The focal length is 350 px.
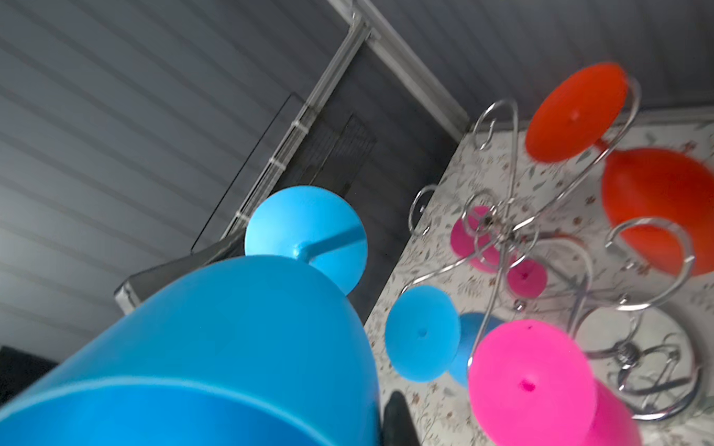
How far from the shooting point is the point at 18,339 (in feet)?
2.09

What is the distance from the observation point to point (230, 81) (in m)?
0.71

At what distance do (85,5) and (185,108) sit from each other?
0.641 ft

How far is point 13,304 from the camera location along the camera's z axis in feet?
2.06

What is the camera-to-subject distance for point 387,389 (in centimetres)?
72.6

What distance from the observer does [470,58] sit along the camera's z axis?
73.0cm

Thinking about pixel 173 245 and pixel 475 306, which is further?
pixel 173 245

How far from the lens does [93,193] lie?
0.65 meters

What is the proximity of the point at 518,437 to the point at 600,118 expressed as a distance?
192 mm

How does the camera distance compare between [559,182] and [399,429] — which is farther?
[559,182]

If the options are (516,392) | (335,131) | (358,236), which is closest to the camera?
(358,236)

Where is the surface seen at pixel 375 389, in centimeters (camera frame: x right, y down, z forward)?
(0.5, 3.8, 8.7)

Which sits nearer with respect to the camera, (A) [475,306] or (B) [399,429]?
(B) [399,429]

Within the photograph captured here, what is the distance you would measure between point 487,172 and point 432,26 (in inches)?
12.54

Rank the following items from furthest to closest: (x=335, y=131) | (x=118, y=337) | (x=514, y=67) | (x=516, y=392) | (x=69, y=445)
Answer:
1. (x=335, y=131)
2. (x=514, y=67)
3. (x=516, y=392)
4. (x=69, y=445)
5. (x=118, y=337)

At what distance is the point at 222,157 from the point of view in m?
0.73

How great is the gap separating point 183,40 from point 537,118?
0.65 m

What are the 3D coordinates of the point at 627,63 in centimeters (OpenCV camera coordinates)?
(43.6, -24.0, 52.5)

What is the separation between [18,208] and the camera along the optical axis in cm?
60.8

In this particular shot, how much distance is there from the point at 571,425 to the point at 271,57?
0.75m

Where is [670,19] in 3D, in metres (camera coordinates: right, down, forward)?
(0.424, -0.256, 0.435)

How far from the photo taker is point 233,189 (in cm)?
74.1

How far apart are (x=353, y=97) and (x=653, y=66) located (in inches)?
22.33
